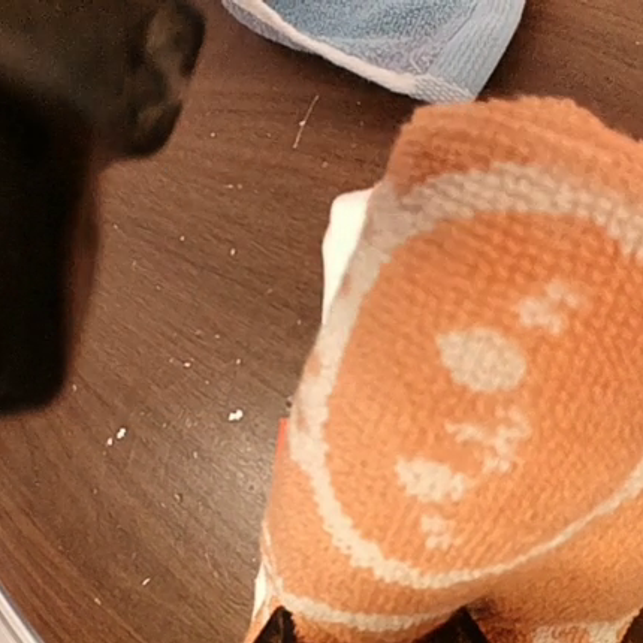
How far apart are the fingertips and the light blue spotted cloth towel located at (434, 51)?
Roughly 137 millimeters.
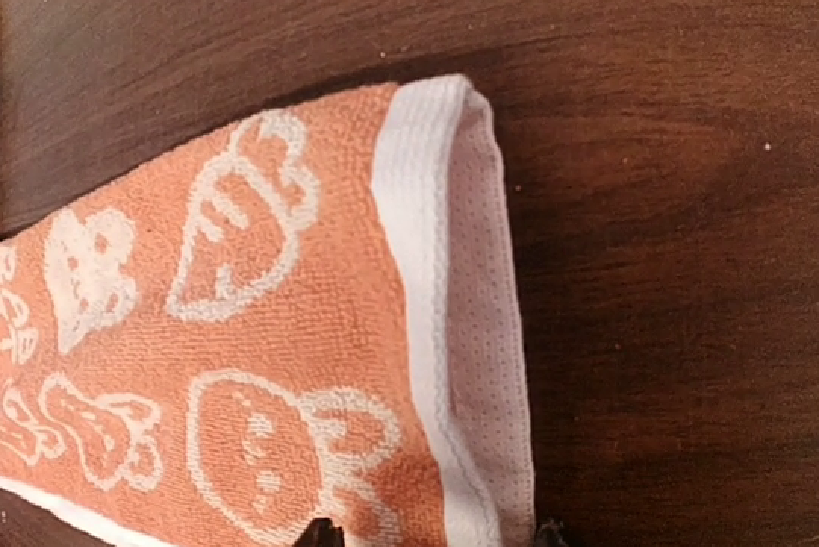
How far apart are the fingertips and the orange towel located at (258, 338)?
Roughly 57 millimeters.
